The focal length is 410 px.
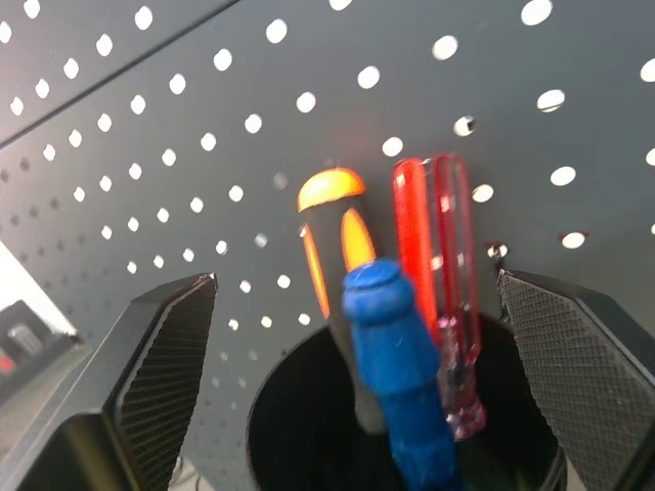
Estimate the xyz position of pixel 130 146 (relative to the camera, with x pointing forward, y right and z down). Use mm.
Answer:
(206, -101, -52)

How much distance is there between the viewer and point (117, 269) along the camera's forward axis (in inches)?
10.19

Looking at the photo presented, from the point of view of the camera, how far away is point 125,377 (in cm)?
6.2

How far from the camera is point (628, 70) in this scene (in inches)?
4.99

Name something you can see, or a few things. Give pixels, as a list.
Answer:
- black cup (306, 408)

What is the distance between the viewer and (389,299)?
106 millimetres

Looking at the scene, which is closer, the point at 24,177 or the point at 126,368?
the point at 126,368

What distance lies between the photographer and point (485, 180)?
0.158 meters

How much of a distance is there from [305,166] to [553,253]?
10.9 centimetres

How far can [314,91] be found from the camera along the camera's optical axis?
165mm

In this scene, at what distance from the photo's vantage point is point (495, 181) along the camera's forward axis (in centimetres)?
15.7

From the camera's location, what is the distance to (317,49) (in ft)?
0.513

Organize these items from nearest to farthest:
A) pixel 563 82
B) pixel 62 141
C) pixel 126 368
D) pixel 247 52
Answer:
pixel 126 368, pixel 563 82, pixel 247 52, pixel 62 141

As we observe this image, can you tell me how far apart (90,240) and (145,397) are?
226 mm

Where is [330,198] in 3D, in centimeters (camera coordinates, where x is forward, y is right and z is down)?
(14.2, 0.1, -1.7)

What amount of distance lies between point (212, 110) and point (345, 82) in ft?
0.210

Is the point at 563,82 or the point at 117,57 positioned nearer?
the point at 563,82

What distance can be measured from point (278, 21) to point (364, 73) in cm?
3.9
